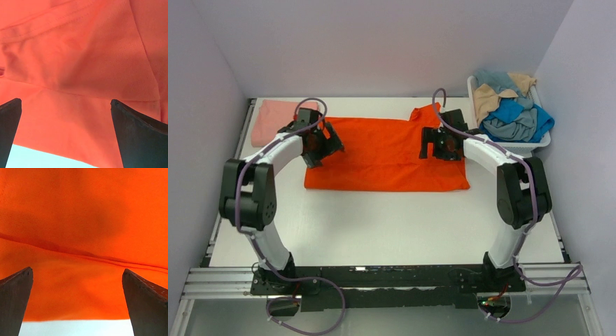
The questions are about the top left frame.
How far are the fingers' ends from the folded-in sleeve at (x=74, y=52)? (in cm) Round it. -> 6 centimetres.
